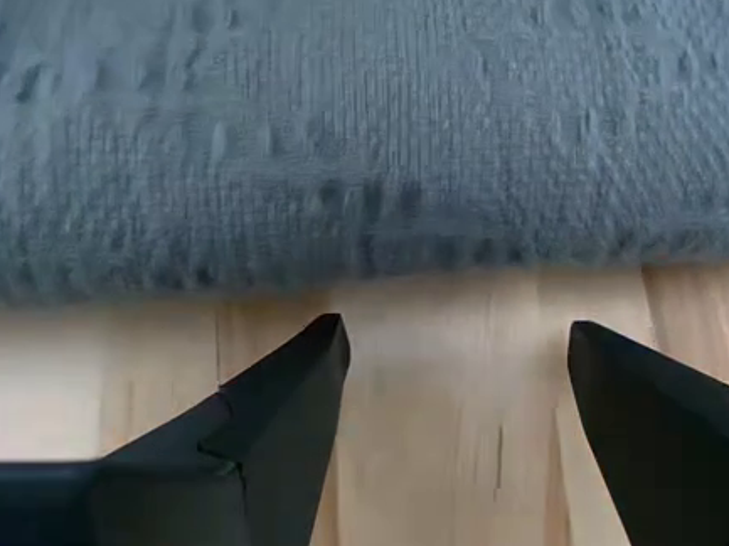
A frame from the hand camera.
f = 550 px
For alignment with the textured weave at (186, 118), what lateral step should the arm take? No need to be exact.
Close to 5 centimeters left.
